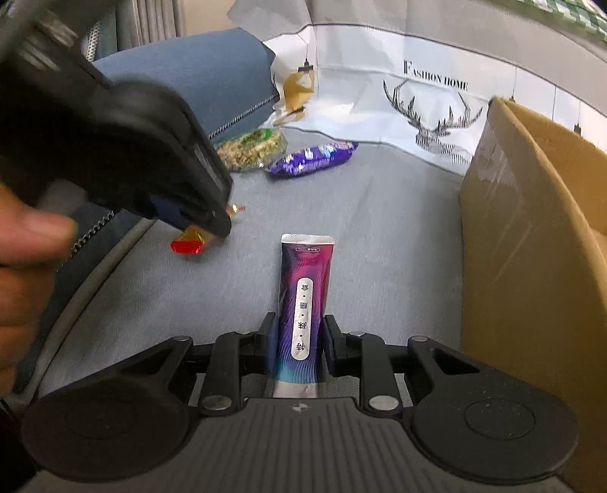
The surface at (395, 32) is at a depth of 37 centimetres.
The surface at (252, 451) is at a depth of 4 centimetres.
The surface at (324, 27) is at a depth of 39 centimetres.
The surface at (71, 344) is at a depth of 16 centimetres.
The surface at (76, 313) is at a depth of 18 centimetres.
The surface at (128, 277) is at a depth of 21 centimetres.
